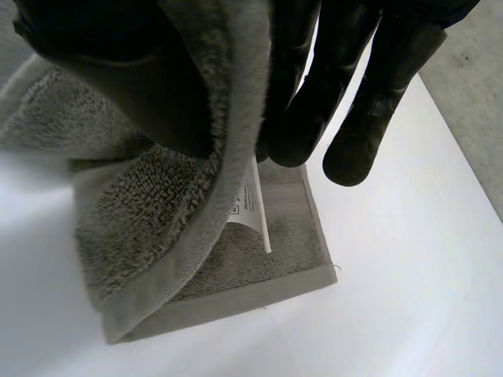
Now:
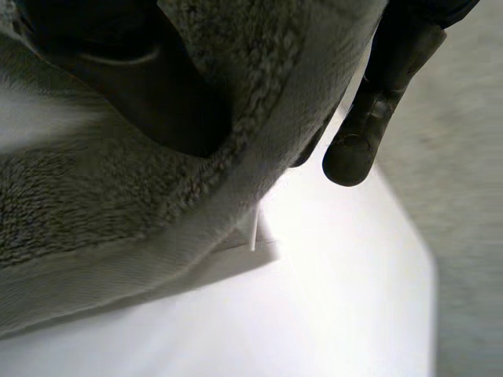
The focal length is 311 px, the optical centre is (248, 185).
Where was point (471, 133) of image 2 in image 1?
out of view
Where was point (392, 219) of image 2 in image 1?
[486, 238]
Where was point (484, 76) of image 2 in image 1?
out of view
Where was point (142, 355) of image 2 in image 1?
[204, 344]
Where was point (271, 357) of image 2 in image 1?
[313, 364]
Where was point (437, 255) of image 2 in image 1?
out of view
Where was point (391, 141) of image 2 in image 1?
[501, 149]
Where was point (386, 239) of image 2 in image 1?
[471, 261]
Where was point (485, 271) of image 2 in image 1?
out of view
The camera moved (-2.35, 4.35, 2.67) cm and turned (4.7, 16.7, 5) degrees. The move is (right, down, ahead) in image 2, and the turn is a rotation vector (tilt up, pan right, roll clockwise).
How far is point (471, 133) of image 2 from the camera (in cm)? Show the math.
Match in image 1: out of view, so can't triangulate
Estimated depth: about 56.1 cm
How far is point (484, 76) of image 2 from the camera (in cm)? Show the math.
Match in image 1: out of view, so can't triangulate
Estimated depth: about 52.6 cm
